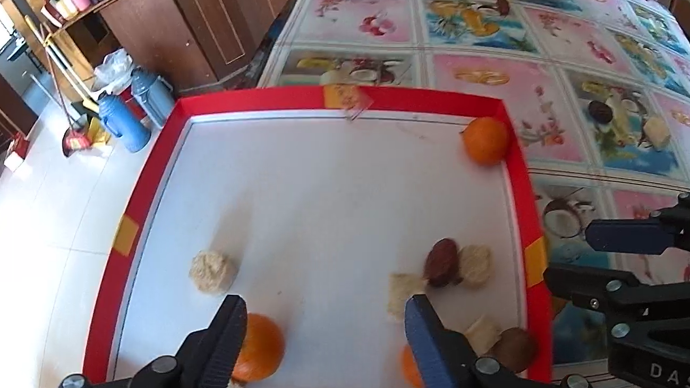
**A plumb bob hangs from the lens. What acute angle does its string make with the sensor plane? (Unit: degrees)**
57 deg

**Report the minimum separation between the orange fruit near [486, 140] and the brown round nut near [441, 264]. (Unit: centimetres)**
6.3 cm

